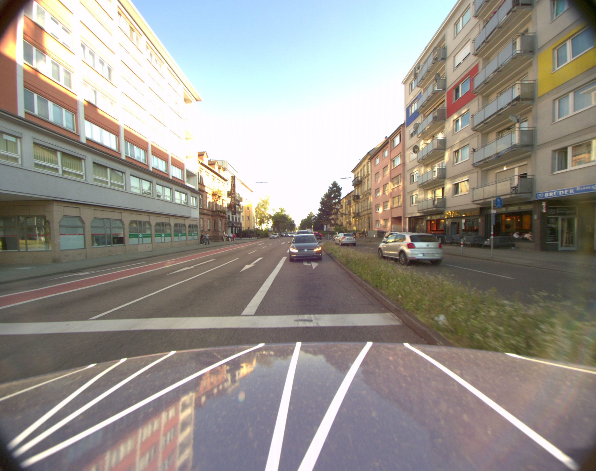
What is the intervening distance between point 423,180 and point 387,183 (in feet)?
40.0

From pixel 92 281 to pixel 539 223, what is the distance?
933 inches

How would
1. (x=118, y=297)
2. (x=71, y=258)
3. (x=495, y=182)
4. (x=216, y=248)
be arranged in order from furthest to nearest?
1. (x=216, y=248)
2. (x=495, y=182)
3. (x=71, y=258)
4. (x=118, y=297)

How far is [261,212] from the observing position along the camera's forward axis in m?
68.1

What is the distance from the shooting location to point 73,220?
14.3m

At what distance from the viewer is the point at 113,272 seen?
11075mm

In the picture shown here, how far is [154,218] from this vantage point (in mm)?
22339

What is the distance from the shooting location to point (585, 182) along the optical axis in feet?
33.9

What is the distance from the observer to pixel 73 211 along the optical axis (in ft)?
46.9

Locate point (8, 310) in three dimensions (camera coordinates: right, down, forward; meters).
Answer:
(-7.41, 1.85, 5.33)

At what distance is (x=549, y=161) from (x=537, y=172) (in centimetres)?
74

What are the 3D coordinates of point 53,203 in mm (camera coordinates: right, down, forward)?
(-15427, -2131, 13162)

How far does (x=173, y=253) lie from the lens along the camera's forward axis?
65.8 feet

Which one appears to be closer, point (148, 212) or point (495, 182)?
point (495, 182)

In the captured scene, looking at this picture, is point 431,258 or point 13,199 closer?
point 431,258

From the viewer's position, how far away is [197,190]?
102ft

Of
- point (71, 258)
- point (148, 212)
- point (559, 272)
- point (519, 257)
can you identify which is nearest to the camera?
point (559, 272)

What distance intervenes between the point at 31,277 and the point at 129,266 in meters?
3.79

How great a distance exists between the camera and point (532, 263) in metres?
9.69

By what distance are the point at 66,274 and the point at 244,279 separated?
34.3ft

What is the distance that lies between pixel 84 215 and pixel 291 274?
16724mm

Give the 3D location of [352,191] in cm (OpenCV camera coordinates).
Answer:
(1380, -1208, 5444)

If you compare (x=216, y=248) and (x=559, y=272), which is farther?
(x=216, y=248)
